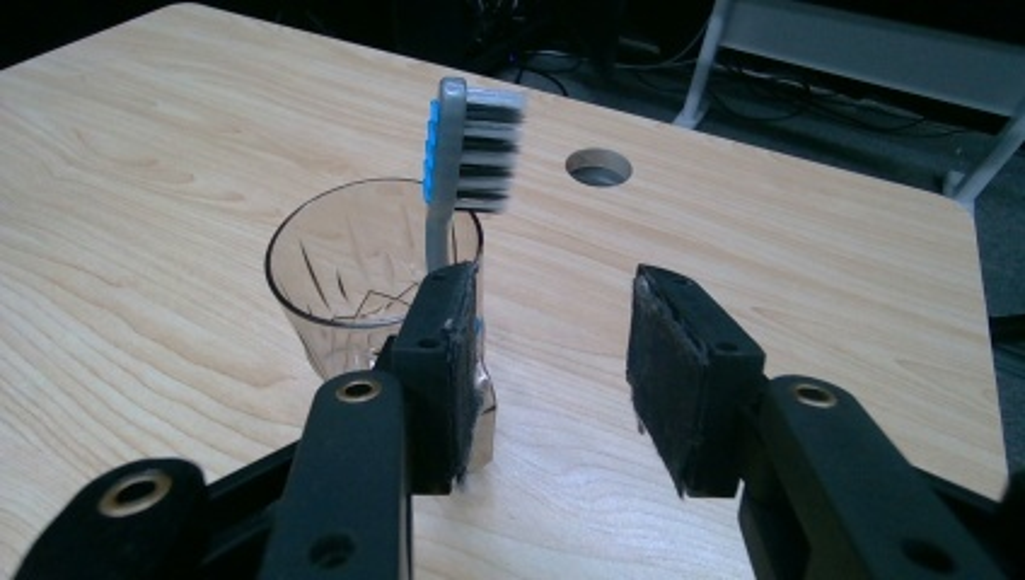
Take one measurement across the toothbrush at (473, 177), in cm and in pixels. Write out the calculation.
Physical size ≈ 1.7 cm
Endpoints: (424, 170), (507, 183)
Apparent size = √((507 − 424)² + (183 − 170)²) = 84 px
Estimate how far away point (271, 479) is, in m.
0.065
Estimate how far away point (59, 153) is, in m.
0.402
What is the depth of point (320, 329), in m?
0.167
